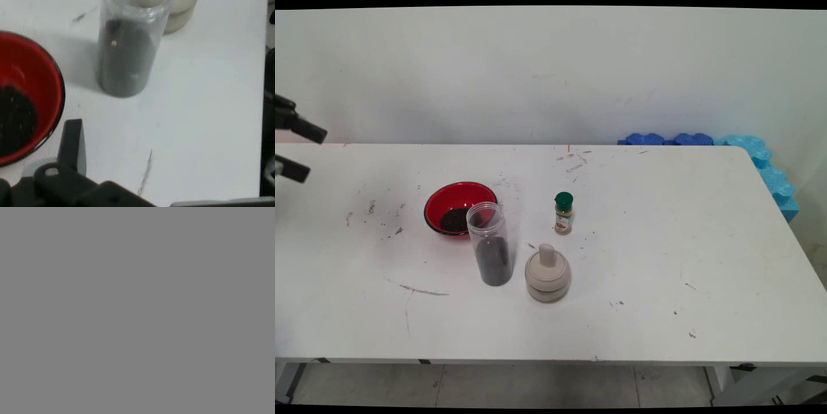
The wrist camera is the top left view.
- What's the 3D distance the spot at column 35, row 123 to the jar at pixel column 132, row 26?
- Between the spot at column 35, row 123 and the jar at pixel column 132, row 26, the distance is 6.8in.
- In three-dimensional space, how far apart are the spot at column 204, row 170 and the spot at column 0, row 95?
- The direct distance between the spot at column 204, row 170 and the spot at column 0, row 95 works out to 9.5in.
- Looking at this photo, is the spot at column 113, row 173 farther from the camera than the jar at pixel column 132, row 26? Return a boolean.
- true
